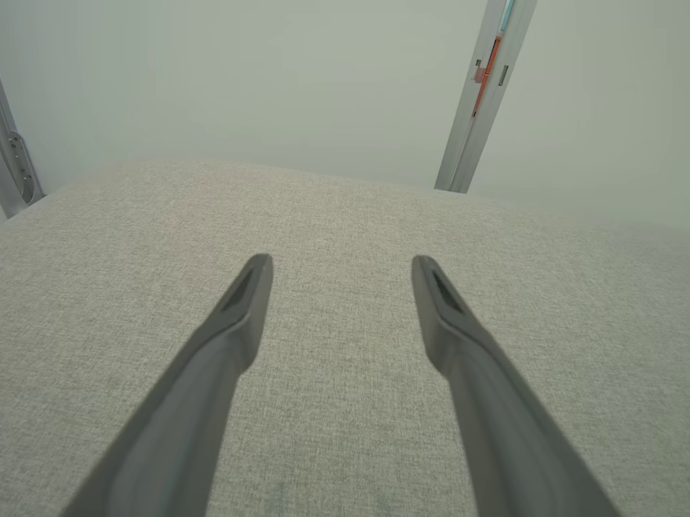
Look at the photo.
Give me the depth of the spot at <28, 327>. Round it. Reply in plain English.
The range from the camera to the spot at <28, 327> is 8in.
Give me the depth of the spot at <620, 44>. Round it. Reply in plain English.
The range from the camera to the spot at <620, 44> is 23in.
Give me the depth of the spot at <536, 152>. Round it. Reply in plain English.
The range from the camera to the spot at <536, 152> is 28in.
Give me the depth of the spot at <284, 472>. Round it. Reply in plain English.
The range from the camera to the spot at <284, 472> is 7in.
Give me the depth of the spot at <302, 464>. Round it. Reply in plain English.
The range from the camera to the spot at <302, 464> is 7in.
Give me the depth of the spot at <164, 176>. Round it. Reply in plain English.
The range from the camera to the spot at <164, 176> is 16in.
